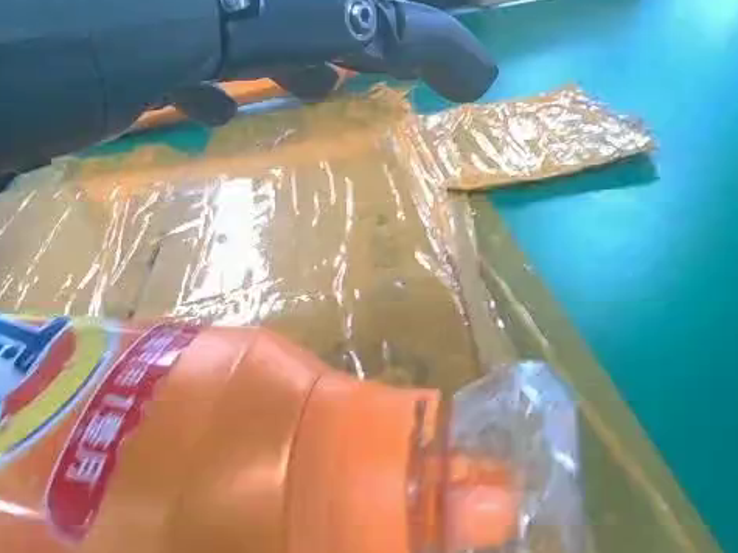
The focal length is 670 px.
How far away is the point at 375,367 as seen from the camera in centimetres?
26.0

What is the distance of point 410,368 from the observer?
0.26m

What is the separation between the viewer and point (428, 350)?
0.27 metres

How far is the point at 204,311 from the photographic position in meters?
0.31

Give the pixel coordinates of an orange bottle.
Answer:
[181,469]

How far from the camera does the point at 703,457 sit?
20.7 centimetres

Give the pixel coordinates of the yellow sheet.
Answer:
(288, 222)

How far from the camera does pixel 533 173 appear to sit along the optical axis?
390 mm
